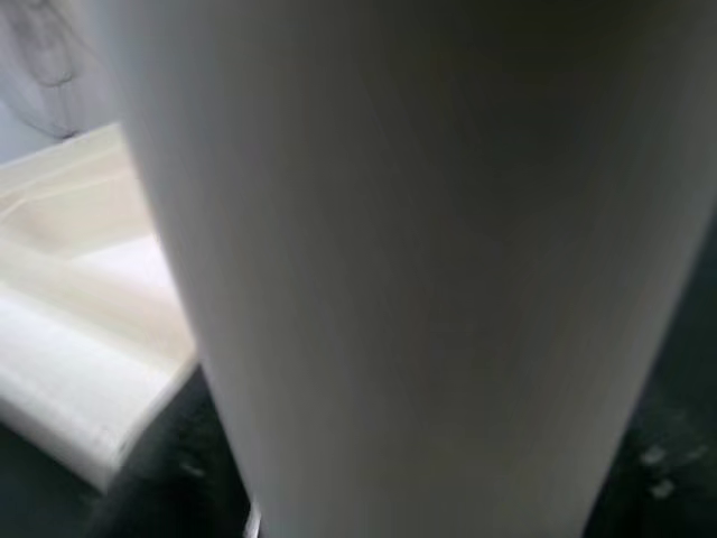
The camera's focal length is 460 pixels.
Seen from the camera, point (629, 72) lies at a depth of 4.1 cm.
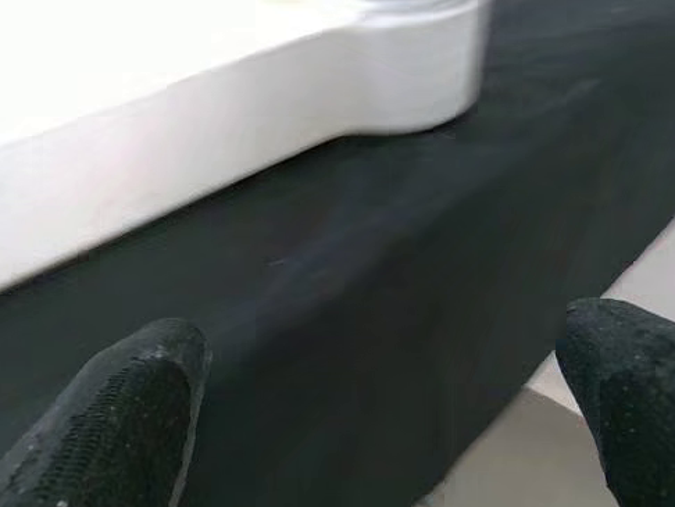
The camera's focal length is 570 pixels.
Seen from the camera, point (646, 452) lies at a depth of 7.2 cm.
